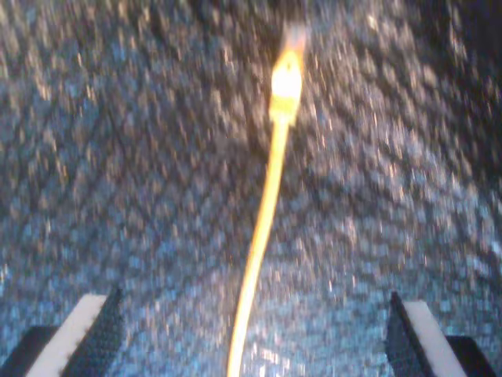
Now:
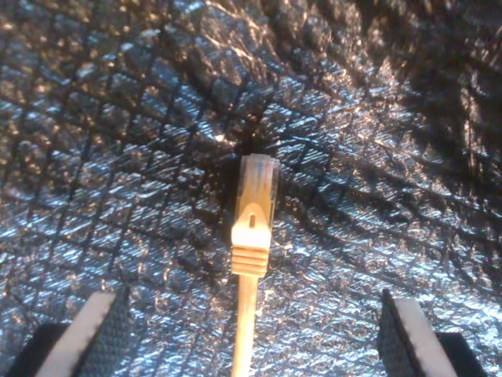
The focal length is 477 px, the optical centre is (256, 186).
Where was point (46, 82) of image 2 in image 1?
out of view
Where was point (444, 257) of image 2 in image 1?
[433, 141]
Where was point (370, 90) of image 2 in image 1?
out of view
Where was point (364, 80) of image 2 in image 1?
out of view
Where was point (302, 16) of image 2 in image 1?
out of view
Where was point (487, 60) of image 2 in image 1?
out of view
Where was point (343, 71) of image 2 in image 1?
out of view
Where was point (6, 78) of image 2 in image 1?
out of view
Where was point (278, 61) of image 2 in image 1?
out of view
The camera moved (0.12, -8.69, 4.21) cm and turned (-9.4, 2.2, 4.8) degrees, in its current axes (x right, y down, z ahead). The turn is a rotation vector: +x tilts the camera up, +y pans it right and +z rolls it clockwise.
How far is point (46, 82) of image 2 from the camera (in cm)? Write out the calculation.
Match in image 1: out of view, so can't triangulate
Estimated depth ≈ 12.8 cm
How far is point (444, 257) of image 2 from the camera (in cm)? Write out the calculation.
Match in image 1: (433, 141)
Lens distortion: small
Without the rotation = (433, 141) rotated by (9.4, -2.2, -4.8) degrees = (410, 47)
Disparity in y = 47 − 257 = -210 px
Pixels from centre = 47 − 186 = -139 px
Depth = (focal length × move down − pixels from centre × move ahead) / disparity = (477 × (-8.69) − (-139) × 4.21) / (-210) = (-4145.13 − (-585.19)) / (-210) = -3559.94 / (-210) = 17.0 cm
